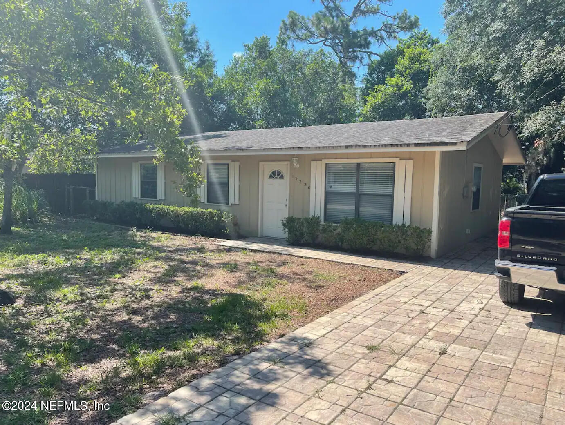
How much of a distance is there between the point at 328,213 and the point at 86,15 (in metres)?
6.49

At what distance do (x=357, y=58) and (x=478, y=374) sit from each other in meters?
33.5

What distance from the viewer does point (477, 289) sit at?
639 centimetres

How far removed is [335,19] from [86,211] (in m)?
26.2

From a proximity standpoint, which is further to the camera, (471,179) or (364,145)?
(471,179)

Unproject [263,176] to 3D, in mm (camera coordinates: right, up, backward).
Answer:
(-534, 1011, -11383)

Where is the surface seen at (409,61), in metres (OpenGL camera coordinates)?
(8.50, 10.19, -27.23)

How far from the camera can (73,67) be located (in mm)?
6246

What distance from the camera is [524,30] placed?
12203mm

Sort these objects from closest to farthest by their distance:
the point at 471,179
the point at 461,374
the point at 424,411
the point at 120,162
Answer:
the point at 424,411
the point at 461,374
the point at 471,179
the point at 120,162

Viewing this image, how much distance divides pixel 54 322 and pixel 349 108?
26443 millimetres

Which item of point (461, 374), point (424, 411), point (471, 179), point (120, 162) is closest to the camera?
point (424, 411)

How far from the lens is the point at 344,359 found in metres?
3.82

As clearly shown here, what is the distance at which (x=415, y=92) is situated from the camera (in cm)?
2584

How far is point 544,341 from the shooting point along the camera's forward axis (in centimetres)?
430

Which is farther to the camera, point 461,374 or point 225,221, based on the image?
point 225,221

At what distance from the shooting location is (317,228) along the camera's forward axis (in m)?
10.1

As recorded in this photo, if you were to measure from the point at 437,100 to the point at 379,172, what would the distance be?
10.3 meters

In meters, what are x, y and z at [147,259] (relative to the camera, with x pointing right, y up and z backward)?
(-2.80, -0.97, -8.40)

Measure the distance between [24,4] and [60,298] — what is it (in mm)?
4060

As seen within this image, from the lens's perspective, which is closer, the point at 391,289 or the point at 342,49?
the point at 391,289

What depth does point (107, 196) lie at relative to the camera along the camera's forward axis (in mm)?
15672

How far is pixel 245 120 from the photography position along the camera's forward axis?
2775 centimetres
